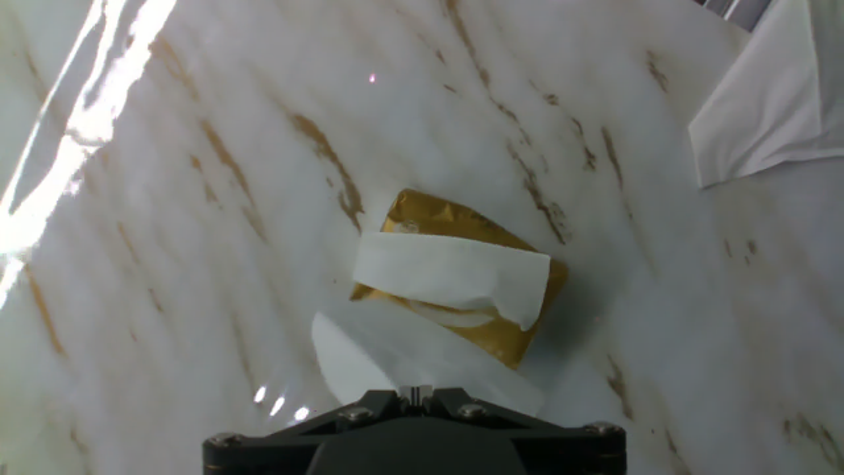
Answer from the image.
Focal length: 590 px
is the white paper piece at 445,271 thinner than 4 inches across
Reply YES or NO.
YES

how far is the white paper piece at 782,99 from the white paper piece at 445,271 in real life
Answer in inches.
10.0

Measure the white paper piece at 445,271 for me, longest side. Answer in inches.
4.9

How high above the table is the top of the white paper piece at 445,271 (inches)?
2.5

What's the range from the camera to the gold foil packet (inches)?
15.6

